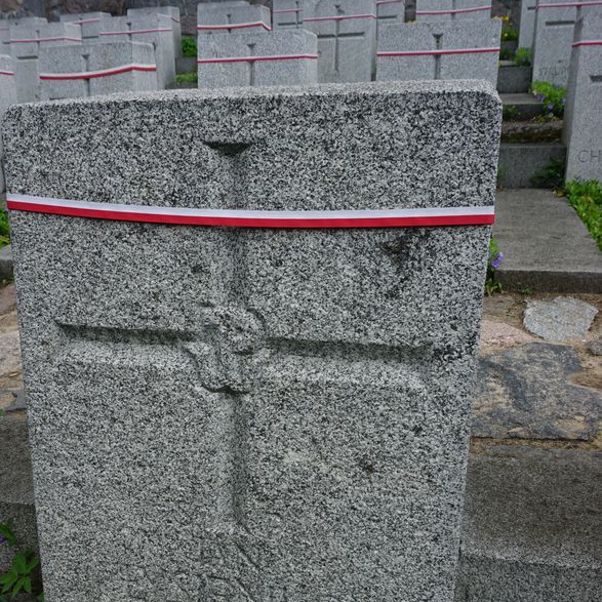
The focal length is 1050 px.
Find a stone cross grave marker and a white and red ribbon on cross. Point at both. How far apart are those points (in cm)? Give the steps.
Stone cross grave marker: at (255, 379), depth ≈ 112.3 cm
White and red ribbon on cross: at (262, 213), depth ≈ 105.0 cm
Gap in the image plane ≈ 16.3 cm
Depth gap = 112.3 − 105.0 = 7.3 cm
Straight-line distance = √(gap in the image plane² + depth gap²) = √(16.3² + 7.3²) = 17.9 cm
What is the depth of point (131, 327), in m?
1.140
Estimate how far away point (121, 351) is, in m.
1.169
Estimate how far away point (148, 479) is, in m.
1.197
